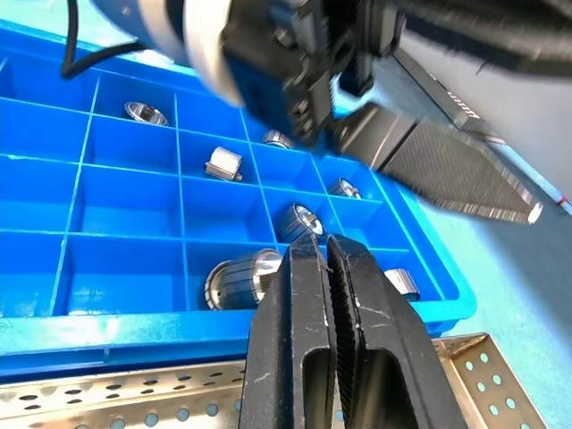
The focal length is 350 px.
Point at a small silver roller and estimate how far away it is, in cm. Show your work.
Position in the image: (342, 187)
Edges: (332, 185), (357, 190)
Apparent size = sqrt((357 - 332)^2 + (190 - 185)^2) = 25 px
Real size ≈ 2.3 cm
Distance = focal length * real size / apparent size = 350 * 2.3 / 25 = 32.2 cm
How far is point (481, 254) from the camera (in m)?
0.359
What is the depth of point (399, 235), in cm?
27.2
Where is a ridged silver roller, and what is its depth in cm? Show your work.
Position in the image: (298, 221)
Edges: (279, 224), (318, 219)
Apparent size = sqrt((318 - 279)^2 + (224 - 219)^2) = 39 px
Real size ≈ 3.0 cm
Distance = focal length * real size / apparent size = 350 * 3.0 / 39 = 26.9 cm
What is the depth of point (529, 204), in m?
0.091
